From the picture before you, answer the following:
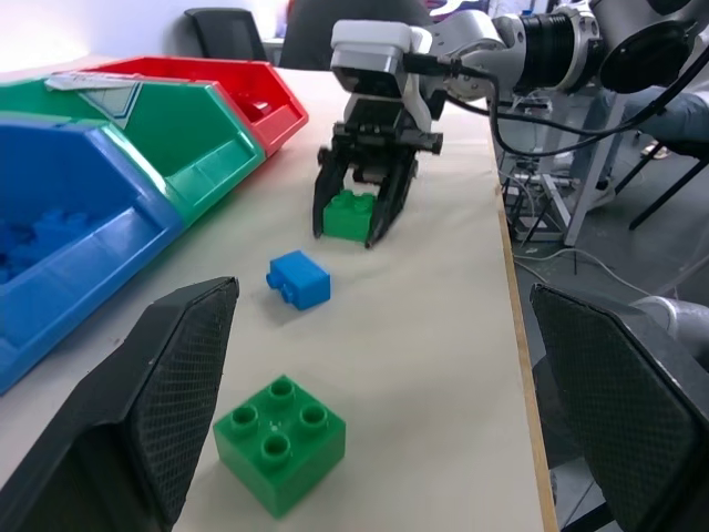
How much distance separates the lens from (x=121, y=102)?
33.1cm

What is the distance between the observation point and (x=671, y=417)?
0.059 meters

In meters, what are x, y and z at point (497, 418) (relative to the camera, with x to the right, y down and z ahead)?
(0.059, 0.062, 0.176)

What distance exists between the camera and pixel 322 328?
0.221 meters

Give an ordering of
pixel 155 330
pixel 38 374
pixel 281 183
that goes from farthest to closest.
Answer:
pixel 281 183 → pixel 38 374 → pixel 155 330

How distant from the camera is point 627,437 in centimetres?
6.7

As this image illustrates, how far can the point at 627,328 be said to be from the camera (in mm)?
71

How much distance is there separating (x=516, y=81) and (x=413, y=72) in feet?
0.409

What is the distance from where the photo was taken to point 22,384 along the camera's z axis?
18.1 cm

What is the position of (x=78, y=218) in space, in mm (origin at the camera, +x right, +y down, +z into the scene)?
(-147, -26, 230)

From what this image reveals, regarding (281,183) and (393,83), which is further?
(281,183)

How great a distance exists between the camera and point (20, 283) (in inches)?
6.46

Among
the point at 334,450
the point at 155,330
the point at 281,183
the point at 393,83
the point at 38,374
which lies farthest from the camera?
the point at 281,183

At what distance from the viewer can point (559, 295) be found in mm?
91

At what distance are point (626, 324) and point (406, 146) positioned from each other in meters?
0.249

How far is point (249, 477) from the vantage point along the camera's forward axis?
140 mm

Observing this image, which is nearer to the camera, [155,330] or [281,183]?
[155,330]

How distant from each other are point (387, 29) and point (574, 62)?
172mm

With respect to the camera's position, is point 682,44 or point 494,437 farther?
point 682,44

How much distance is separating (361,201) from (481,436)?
16.9 cm

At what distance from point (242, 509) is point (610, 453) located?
0.121 metres

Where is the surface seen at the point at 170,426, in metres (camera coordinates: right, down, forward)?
(-0.028, 0.024, 0.065)

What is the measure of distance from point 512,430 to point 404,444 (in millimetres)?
44
